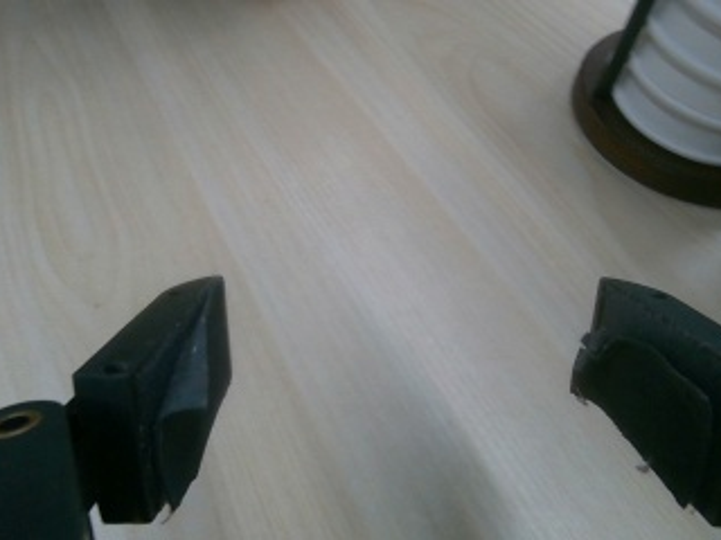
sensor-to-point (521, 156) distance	208 mm
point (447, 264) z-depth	180 mm
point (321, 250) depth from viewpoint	183 mm
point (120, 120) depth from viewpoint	219 mm
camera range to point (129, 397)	63 mm
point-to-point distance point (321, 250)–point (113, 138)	111 mm
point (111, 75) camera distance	236 mm
